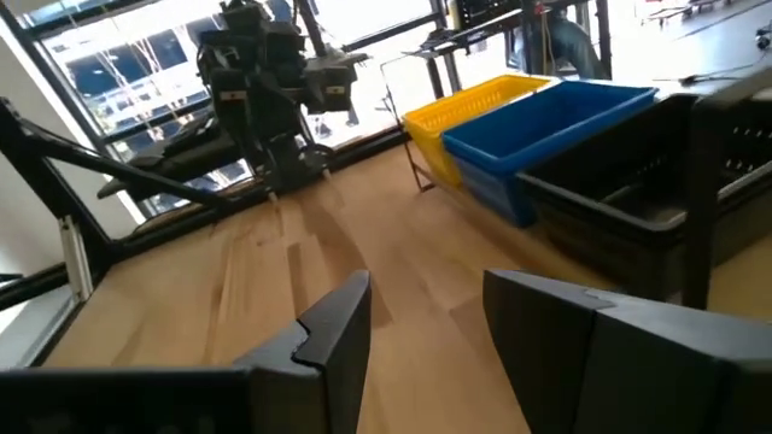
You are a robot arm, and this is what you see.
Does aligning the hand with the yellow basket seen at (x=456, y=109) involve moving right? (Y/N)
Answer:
Y.
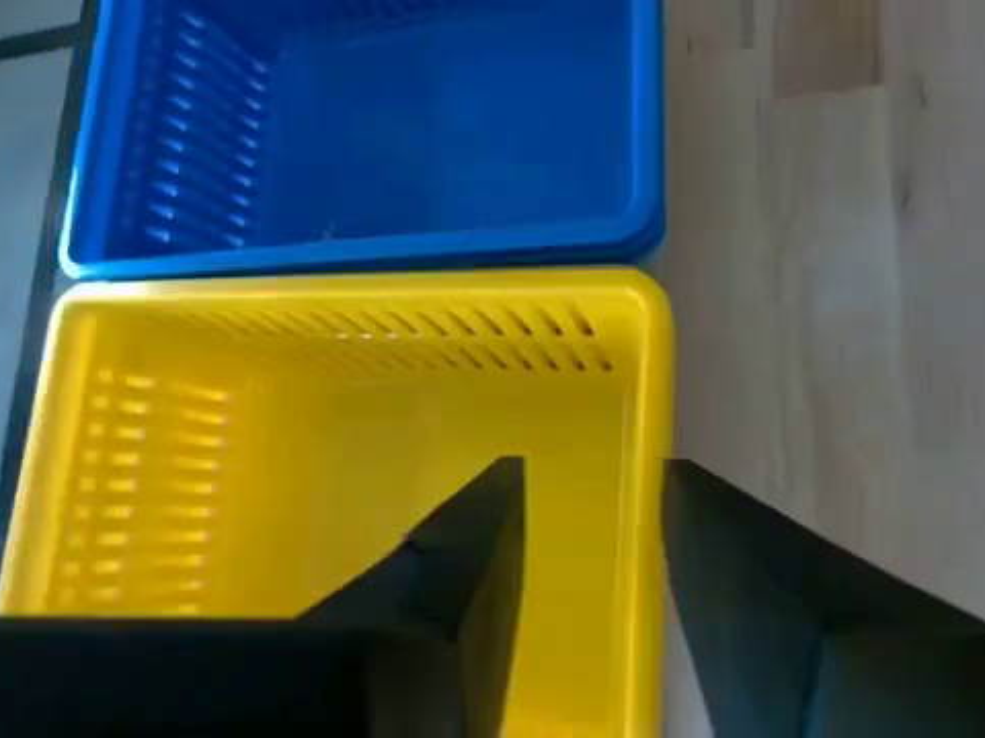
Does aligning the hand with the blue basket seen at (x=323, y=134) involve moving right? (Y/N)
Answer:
N.
